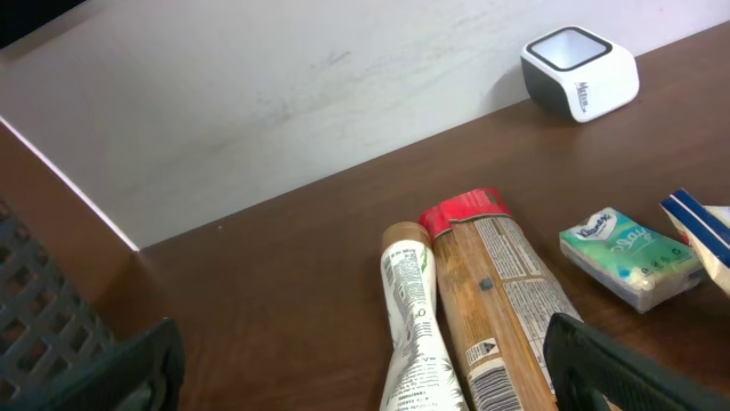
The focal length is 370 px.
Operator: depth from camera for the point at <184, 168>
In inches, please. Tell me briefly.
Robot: The z-distance from the camera to the point at <184, 168> is 25.8 inches.
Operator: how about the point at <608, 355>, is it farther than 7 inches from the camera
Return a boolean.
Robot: false
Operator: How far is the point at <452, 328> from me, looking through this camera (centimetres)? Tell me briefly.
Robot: The point at <452, 328> sits 26.4 centimetres from the camera.
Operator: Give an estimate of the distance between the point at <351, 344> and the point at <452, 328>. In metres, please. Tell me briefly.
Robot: The estimated distance from the point at <452, 328> to the point at <351, 344> is 0.098 metres.
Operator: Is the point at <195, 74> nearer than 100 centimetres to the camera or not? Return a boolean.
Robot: true
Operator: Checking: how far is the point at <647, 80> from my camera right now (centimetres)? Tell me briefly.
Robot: The depth of the point at <647, 80> is 48.5 centimetres.
